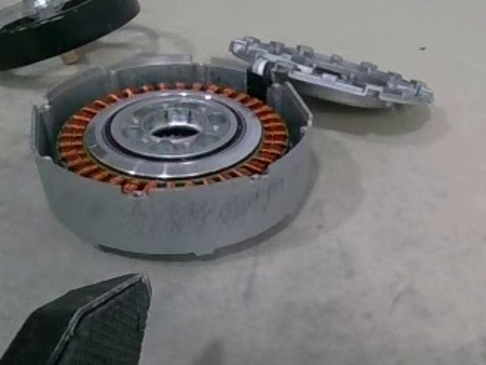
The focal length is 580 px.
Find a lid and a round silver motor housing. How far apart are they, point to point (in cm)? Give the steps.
Lid: pixel (324, 77), depth ≈ 21.7 cm
Round silver motor housing: pixel (211, 217), depth ≈ 16.7 cm
Difference across the image ≈ 6.5 cm
Depth difference = 21.7 - 16.7 = 5.0 cm
Straight-line distance = sqrt(difference across the image^2 + depth difference^2) = sqrt(6.5^2 + 5.0^2) = 8.2 cm
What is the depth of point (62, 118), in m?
0.200
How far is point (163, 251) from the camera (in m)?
0.170
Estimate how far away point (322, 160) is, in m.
0.220
